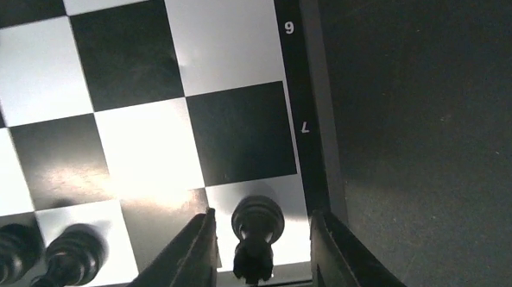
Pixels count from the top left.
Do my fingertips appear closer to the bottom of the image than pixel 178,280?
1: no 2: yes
1
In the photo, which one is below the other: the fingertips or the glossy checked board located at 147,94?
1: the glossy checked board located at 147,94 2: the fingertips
2
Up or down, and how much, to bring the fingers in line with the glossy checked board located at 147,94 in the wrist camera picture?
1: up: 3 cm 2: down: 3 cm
1
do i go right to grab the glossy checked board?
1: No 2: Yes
1
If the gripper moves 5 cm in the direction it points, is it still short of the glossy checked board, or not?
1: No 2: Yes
1
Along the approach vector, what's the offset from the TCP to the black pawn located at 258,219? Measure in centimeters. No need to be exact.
1 cm.
